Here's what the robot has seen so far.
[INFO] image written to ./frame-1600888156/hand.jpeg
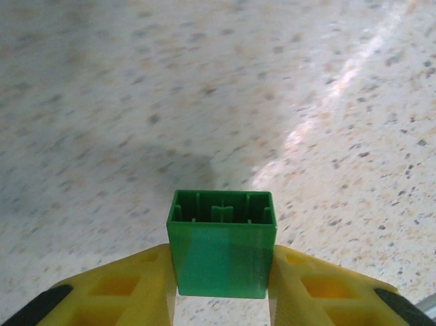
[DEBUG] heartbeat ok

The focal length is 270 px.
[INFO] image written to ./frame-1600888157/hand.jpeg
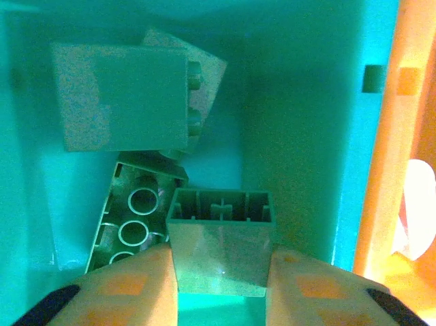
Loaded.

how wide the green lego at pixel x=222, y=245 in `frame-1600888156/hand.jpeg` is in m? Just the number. 0.033
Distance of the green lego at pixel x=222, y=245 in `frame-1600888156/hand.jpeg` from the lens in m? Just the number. 0.083
